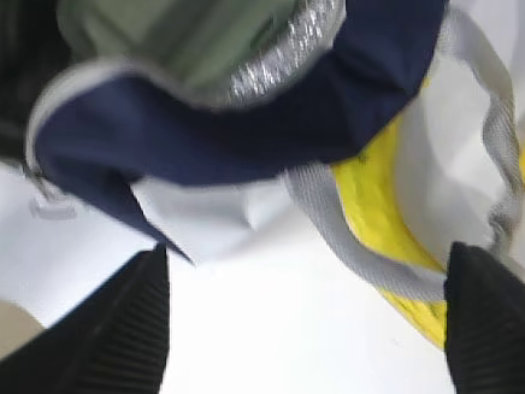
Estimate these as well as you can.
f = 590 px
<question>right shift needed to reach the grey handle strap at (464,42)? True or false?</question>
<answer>true</answer>
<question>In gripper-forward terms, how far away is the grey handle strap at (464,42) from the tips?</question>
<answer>8.1 inches from the fingertips.</answer>
